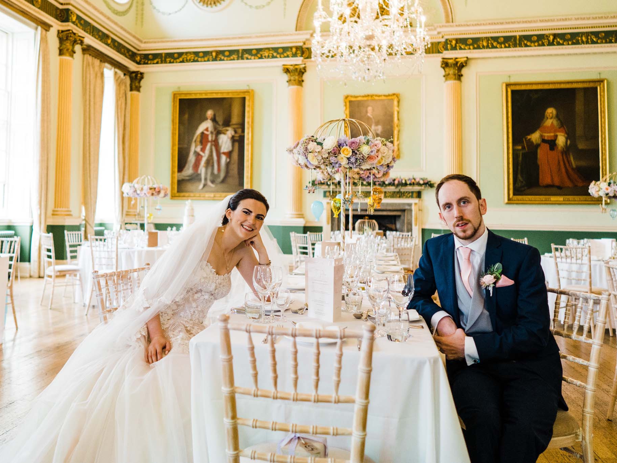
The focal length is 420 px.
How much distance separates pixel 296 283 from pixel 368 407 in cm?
150

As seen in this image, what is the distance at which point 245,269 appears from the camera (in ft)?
8.34

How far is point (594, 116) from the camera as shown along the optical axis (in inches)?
324

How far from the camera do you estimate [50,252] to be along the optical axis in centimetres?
689

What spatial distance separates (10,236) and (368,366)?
8.63m

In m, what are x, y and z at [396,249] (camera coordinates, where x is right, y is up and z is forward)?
(1.54, -0.31, 7.22)

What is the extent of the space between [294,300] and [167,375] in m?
0.77

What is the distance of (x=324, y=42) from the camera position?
855 cm

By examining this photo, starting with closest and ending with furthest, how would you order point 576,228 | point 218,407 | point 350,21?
point 218,407 → point 350,21 → point 576,228

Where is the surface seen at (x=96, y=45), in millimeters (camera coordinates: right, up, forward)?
(-4370, 3852, 8632)

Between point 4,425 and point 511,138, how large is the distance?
902cm

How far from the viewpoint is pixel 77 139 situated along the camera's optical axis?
8456 mm

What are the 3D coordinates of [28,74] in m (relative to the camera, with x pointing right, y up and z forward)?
(-5.22, 2.93, 7.79)

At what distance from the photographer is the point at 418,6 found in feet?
19.8

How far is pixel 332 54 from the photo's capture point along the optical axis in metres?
8.10

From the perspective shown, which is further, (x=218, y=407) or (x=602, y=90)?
(x=602, y=90)

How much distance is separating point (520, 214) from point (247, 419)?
28.3 feet

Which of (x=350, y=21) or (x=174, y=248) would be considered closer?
(x=174, y=248)

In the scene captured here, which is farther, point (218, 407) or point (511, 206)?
point (511, 206)

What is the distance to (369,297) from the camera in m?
1.85

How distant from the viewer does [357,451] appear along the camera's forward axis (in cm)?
117

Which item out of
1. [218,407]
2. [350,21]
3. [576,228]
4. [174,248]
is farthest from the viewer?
[576,228]

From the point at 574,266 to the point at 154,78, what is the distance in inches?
370
